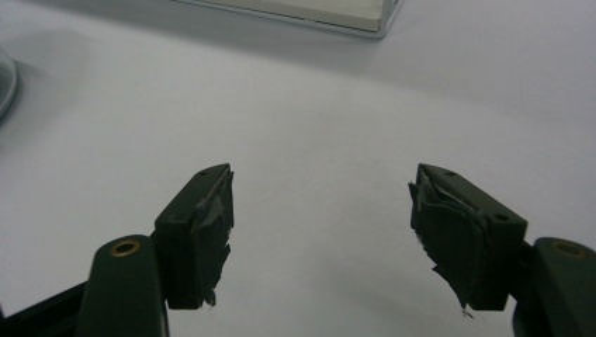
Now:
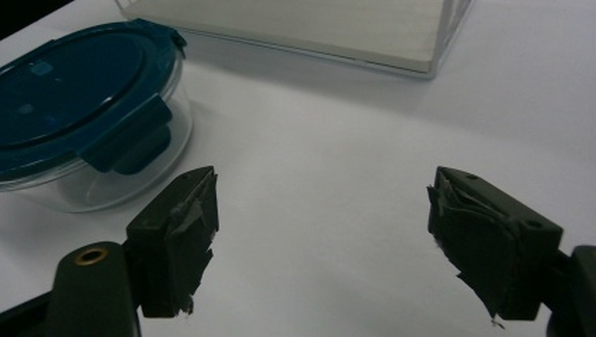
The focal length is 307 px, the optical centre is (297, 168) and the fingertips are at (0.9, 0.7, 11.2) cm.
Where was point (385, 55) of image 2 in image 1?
[333, 13]
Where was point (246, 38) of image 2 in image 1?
out of view
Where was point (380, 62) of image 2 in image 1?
[328, 21]
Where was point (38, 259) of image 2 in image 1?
out of view
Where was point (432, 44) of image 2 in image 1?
[380, 1]
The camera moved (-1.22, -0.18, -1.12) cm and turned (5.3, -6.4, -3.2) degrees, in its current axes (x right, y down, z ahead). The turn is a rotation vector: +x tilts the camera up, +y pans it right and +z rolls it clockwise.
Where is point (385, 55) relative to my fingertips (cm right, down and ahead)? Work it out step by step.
Same point in image 1: (333, 13)
Lens distortion: small, but the parallax is too slight for a reliable depth
Depth by eye ~ 24.1 cm
Right of the camera = (x - centre x) * depth / focal length = (385 - 297) * 24.1 / 307 = 6.9 cm
Down from the camera = (y - centre y) * depth / focal length = (55 - 168) * 24.1 / 307 = -8.9 cm
From the fingertips = (right, down, depth) - fingertips = (6.9, -8.9, 24.1) - (0.9, 0.7, 11.2) = (6.0, -9.6, 12.9) cm
Would the fingertips close on that exact spot? no
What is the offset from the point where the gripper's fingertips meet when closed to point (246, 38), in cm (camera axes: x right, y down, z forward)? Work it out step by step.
Same point in image 1: out of view, so can't triangulate
Depth by eye ~ 30.8 cm
Right of the camera = (x - centre x) * depth / focal length = (246 - 297) * 30.8 / 307 = -5.1 cm
Down from the camera = (y - centre y) * depth / focal length = (38 - 168) * 30.8 / 307 = -13.0 cm
From the fingertips = (right, down, depth) - fingertips = (-5.1, -13.0, 30.8) - (0.9, 0.7, 11.2) = (-6.0, -13.7, 19.6) cm
Would the fingertips close on that exact spot? no
